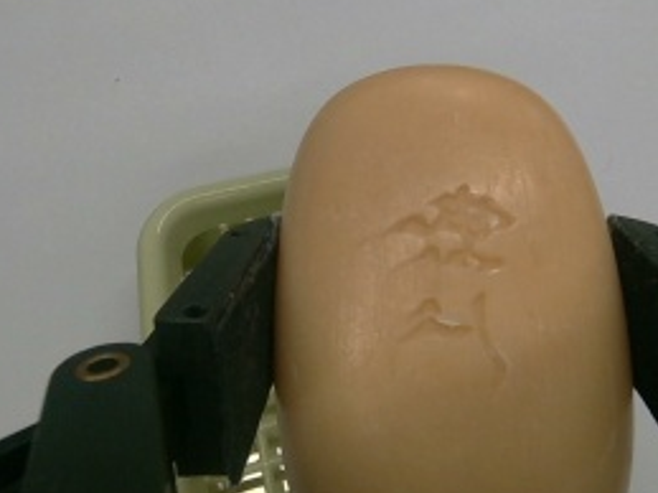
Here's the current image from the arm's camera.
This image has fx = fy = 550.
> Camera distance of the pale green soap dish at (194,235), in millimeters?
about 182 millimeters
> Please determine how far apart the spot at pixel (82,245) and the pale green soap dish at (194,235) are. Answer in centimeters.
about 5.4 centimeters
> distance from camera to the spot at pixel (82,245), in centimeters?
about 21.0 centimeters
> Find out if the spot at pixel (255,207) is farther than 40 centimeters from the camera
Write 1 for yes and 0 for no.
0
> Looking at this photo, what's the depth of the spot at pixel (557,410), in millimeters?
about 72 millimeters
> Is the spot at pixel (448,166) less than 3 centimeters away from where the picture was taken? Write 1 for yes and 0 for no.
0
